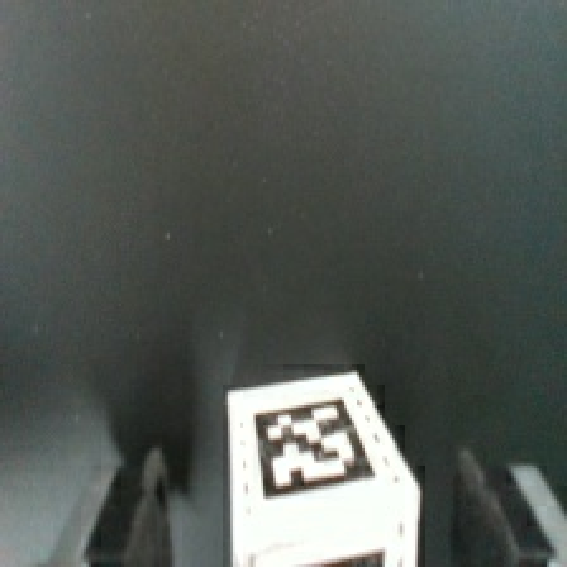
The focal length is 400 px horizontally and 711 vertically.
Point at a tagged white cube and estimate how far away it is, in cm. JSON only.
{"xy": [317, 474], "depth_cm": 7.3}
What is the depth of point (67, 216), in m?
0.081
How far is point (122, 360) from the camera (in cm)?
8.7
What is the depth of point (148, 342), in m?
0.087
